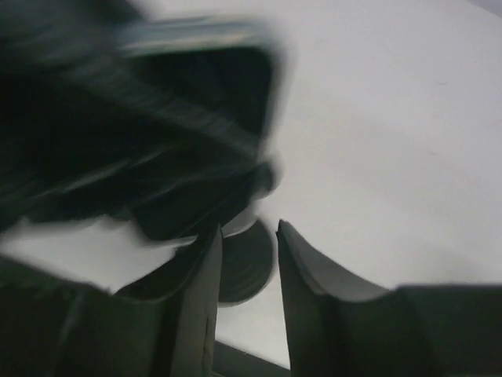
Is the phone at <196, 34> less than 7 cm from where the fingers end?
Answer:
no
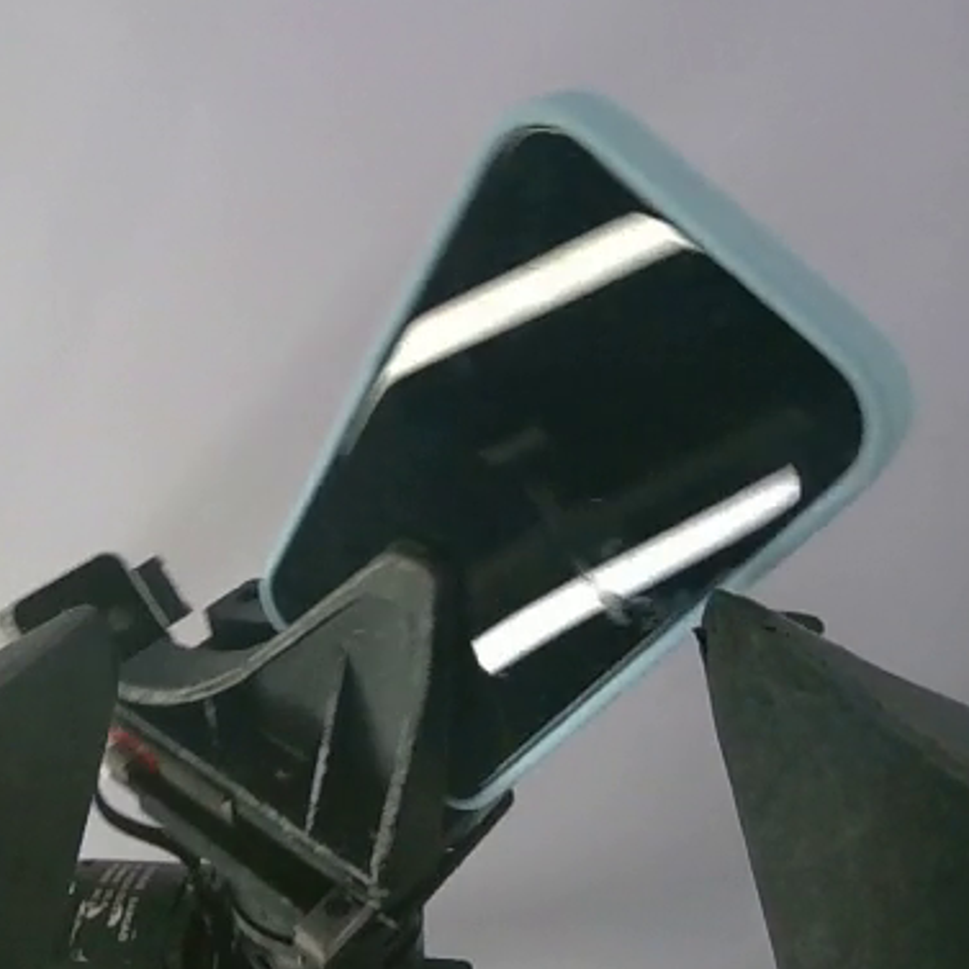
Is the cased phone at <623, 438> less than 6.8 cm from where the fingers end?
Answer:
yes
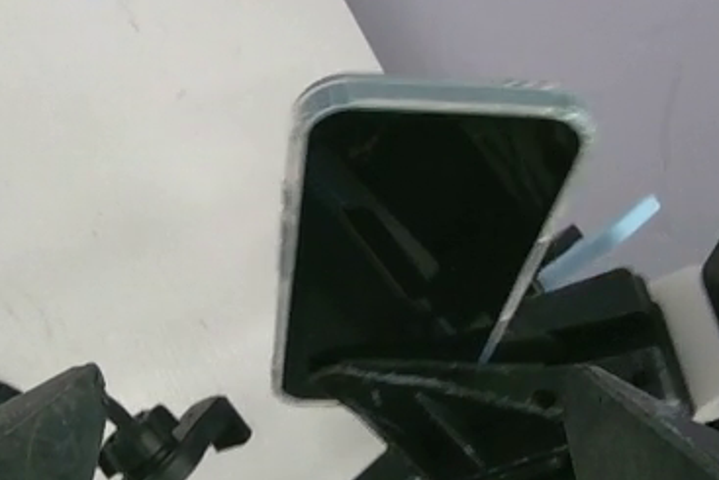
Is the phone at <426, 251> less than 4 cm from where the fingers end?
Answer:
no
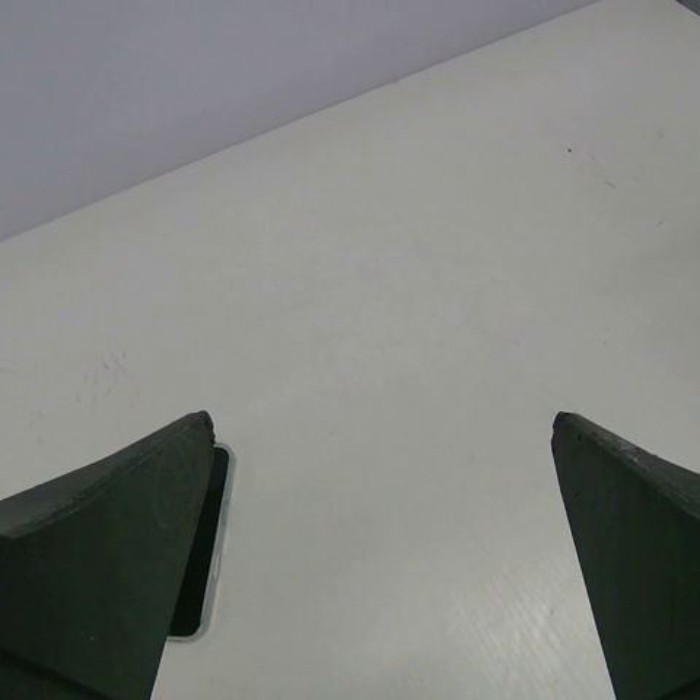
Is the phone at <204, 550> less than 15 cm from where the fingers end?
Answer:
no
